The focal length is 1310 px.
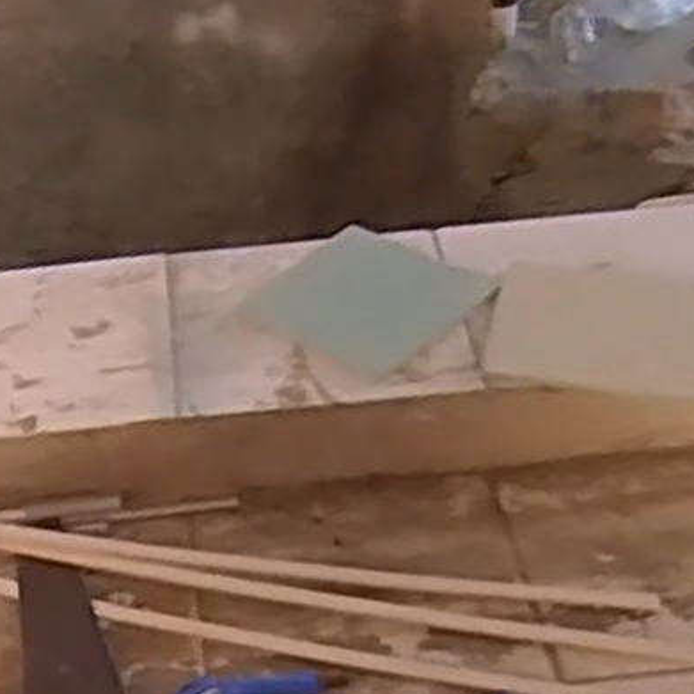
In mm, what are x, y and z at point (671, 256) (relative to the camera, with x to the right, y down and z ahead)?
(355, -96, 1520)

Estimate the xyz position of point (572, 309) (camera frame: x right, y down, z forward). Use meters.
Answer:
(0.229, -0.036, 1.397)

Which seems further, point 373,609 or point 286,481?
point 286,481

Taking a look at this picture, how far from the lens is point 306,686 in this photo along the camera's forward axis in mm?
1122

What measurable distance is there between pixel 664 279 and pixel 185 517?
0.576 m

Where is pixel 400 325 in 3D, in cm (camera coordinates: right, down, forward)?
(5.2, -2.0, 135.3)

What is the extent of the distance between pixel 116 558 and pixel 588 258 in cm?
64.9

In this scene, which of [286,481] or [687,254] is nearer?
[286,481]

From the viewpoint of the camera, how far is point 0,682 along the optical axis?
1.131 m

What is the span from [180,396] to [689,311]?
0.540 metres

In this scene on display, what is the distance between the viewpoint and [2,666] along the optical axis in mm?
1141

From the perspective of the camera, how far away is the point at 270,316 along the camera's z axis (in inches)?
53.94

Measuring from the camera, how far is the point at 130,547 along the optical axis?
49.34 inches

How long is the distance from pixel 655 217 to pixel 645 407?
273 millimetres

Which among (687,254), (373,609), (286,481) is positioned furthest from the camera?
(687,254)

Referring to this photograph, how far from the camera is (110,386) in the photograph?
4.300 feet

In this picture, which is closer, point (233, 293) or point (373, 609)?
point (373, 609)

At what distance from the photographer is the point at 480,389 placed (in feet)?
4.224

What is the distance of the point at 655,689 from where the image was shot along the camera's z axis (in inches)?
43.99

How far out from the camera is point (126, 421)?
1288 millimetres

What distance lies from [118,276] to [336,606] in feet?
1.583

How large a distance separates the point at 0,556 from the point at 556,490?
0.560 meters

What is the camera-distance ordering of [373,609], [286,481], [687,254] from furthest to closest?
[687,254] > [286,481] > [373,609]
